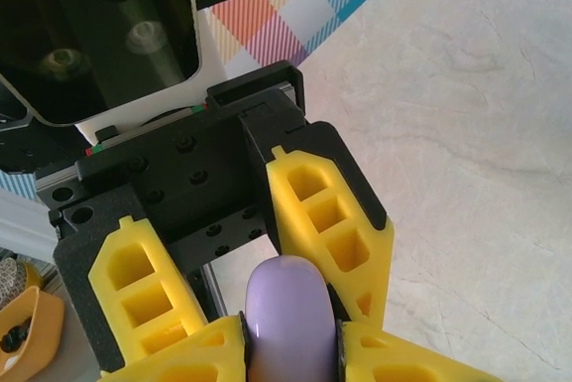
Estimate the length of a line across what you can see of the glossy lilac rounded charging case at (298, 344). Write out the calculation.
Actual span ~ 1.8 cm
Edge pixels: (246, 349), (337, 342)
Span in the image = sqrt((337 - 246)**2 + (349 - 342)**2) = 91 px
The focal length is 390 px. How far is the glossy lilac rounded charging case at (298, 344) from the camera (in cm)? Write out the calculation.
Distance from the camera = focal length * actual span / span in the image = 390 * 1.8 / 91 = 7.7 cm
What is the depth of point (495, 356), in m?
0.329
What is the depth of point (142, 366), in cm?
6.9
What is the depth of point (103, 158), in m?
0.116
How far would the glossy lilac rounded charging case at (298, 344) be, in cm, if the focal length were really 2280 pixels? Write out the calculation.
Distance from the camera = focal length * actual span / span in the image = 2280 * 1.8 / 91 = 45.1 cm
